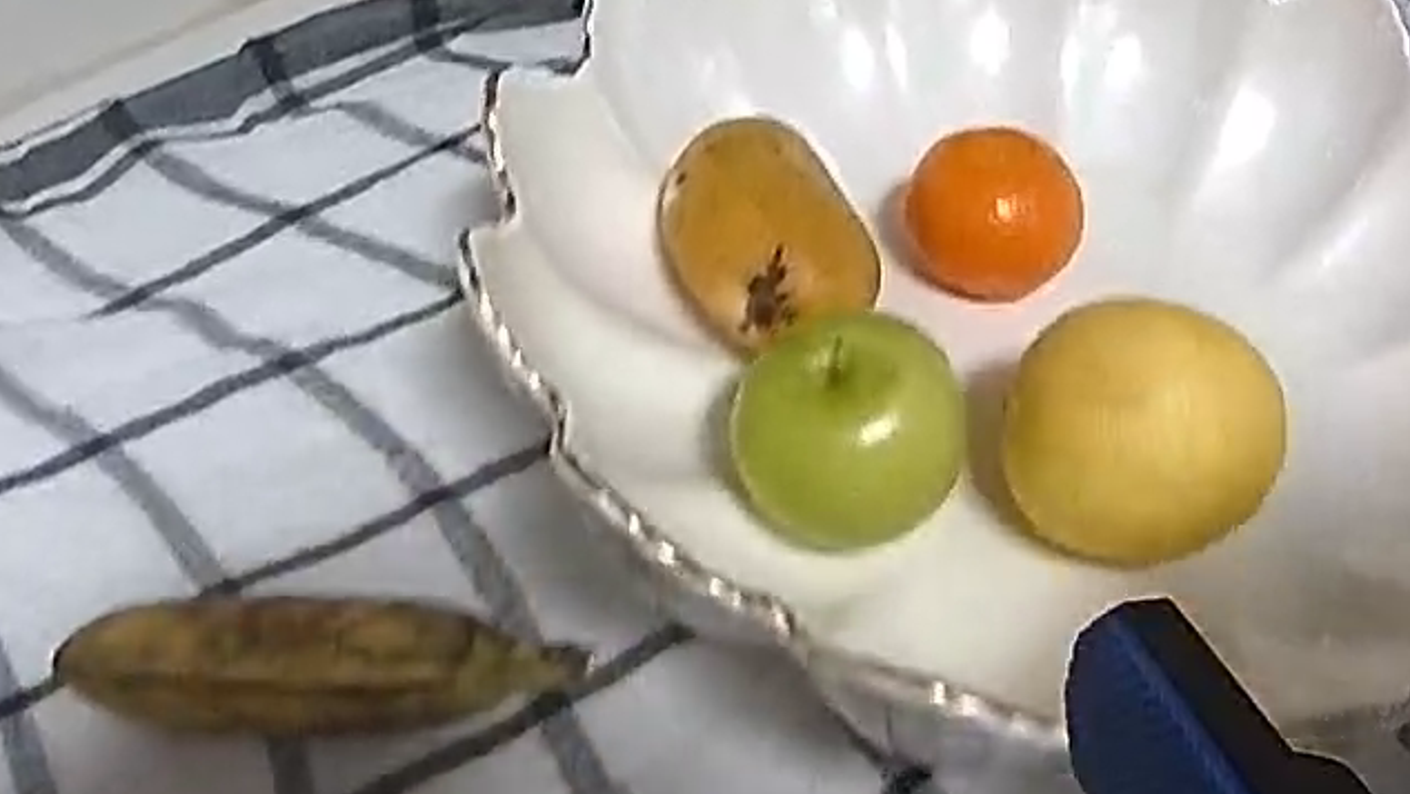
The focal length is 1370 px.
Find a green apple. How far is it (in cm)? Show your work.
Location: (848, 430)
Opposite edges: (756, 520), (934, 343)
Apparent size = √((934 - 756)² + (520 - 343)²) = 251 px
Real size ≈ 5.0 cm
Depth = focal length × real size / apparent size = 1370 × 5.0 / 251 = 27.3 cm
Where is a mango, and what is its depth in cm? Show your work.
Location: (763, 221)
Opposite edges: (672, 276), (841, 191)
Apparent size = √((841 - 672)² + (276 - 191)²) = 189 px
Real size ≈ 4.6 cm
Depth = focal length × real size / apparent size = 1370 × 4.6 / 189 = 33.3 cm
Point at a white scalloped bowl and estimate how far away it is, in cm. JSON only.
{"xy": [1304, 92], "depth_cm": 34.7}
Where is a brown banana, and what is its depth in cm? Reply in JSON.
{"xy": [314, 663], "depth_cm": 24.8}
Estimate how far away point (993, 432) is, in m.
0.302
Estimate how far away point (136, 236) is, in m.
0.391
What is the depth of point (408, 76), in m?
0.443
